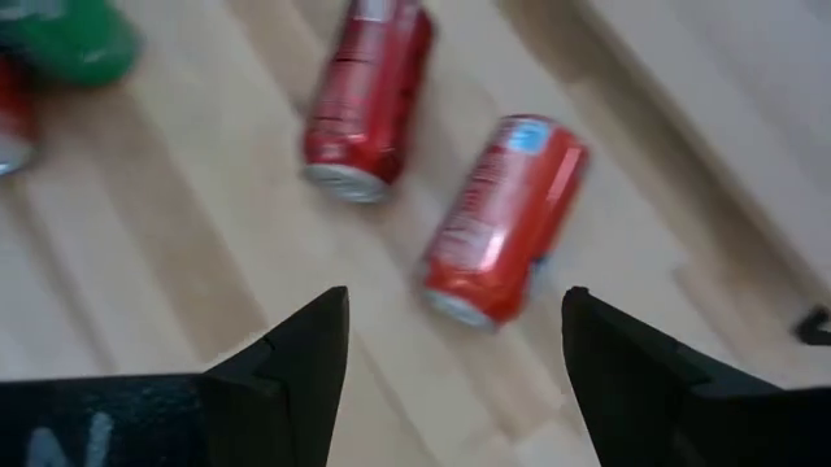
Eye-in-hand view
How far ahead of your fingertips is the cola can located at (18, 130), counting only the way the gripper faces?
about 161 mm
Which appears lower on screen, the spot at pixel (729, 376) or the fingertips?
the spot at pixel (729, 376)
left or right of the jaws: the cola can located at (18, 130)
left
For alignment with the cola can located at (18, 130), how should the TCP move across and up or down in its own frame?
left 253 mm and up 27 mm
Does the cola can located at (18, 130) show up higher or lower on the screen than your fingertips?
higher
